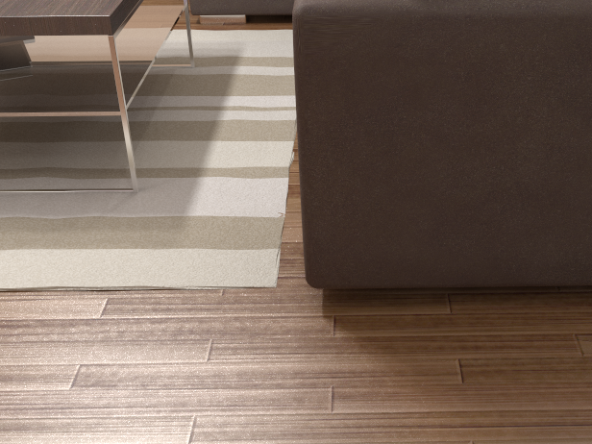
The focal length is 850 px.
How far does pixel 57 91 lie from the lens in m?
2.71

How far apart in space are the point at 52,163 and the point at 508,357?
1.67m

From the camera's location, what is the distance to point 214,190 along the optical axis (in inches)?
105

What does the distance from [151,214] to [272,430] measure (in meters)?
0.98

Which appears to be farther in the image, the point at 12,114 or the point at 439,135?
the point at 12,114

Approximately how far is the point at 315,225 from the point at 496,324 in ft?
1.64

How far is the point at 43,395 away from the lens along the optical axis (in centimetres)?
190

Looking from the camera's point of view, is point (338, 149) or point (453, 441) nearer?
point (453, 441)

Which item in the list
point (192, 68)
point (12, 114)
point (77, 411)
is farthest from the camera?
point (192, 68)

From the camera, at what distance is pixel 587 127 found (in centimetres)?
181

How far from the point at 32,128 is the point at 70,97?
0.52 m

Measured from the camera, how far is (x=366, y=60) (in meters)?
1.77

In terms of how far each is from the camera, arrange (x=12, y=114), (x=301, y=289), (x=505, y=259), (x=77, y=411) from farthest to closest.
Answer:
(x=12, y=114), (x=301, y=289), (x=505, y=259), (x=77, y=411)

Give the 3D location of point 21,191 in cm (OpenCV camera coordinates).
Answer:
(-84, -9, 269)

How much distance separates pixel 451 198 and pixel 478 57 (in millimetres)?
338

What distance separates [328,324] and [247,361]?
23cm

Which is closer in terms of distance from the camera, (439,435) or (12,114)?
(439,435)

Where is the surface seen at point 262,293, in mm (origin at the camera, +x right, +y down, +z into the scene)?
(-83, 182, 2184)

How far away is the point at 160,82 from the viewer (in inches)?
137

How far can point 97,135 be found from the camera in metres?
3.05

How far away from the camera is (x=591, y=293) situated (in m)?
2.11

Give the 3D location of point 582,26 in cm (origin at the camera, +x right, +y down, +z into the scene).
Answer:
(59, -40, 170)

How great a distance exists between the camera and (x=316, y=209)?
1.96 m
